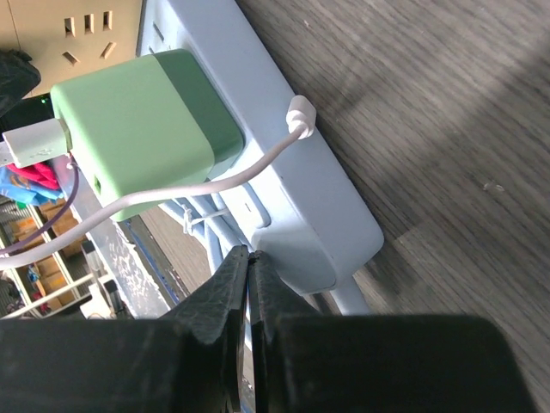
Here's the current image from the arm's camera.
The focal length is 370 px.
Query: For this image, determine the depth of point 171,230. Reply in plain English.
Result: Along the camera's viewing axis, point 171,230 is 0.328 m out.
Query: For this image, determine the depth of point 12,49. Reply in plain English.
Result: Along the camera's viewing axis, point 12,49 is 0.111 m out.
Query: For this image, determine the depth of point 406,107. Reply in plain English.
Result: Along the camera's viewing axis, point 406,107 is 0.103 m out.
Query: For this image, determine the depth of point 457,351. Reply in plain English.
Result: Along the camera's viewing axis, point 457,351 is 0.032 m out.
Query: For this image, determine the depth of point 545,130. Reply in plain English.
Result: Along the camera's viewing axis, point 545,130 is 0.081 m out.
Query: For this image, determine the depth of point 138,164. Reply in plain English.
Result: Along the camera's viewing axis, point 138,164 is 0.101 m out.
